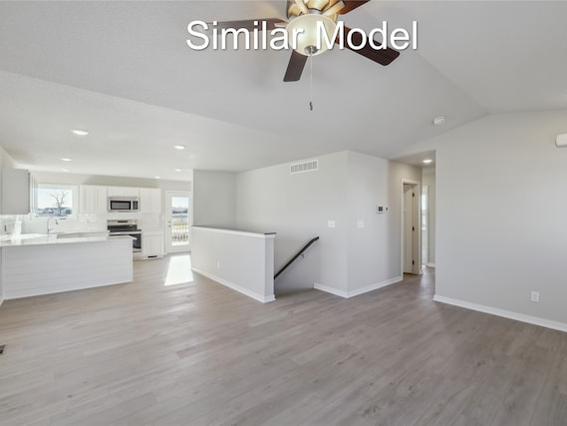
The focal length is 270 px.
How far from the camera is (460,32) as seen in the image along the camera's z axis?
209 centimetres

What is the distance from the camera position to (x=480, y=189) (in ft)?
12.9

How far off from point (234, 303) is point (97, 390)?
2.18 m

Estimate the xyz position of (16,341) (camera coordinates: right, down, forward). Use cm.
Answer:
(-294, 142, 313)

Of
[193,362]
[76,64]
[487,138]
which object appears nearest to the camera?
[76,64]

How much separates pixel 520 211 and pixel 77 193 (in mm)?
9888

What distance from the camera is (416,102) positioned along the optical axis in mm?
3287

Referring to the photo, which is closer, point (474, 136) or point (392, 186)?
point (474, 136)

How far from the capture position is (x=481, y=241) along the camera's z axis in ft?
12.9

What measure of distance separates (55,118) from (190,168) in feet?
11.0

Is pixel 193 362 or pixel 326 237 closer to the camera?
pixel 193 362

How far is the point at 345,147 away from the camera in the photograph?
4490 mm

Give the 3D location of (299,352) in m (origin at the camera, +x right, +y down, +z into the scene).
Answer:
(0.17, 1.45, 2.82)

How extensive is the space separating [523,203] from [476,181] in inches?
25.4

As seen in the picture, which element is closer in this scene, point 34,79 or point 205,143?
point 34,79

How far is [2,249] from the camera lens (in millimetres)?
4534

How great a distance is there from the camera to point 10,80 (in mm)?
2346

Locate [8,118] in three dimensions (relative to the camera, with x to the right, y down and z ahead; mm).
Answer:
(-3043, -1049, 3158)

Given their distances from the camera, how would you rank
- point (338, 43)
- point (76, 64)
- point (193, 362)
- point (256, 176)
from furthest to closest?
point (256, 176)
point (193, 362)
point (76, 64)
point (338, 43)

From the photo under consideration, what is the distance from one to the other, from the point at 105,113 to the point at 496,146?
504 centimetres

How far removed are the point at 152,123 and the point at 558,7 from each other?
12.3 ft

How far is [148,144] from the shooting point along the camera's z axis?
4283 millimetres

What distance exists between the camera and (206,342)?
3.06m
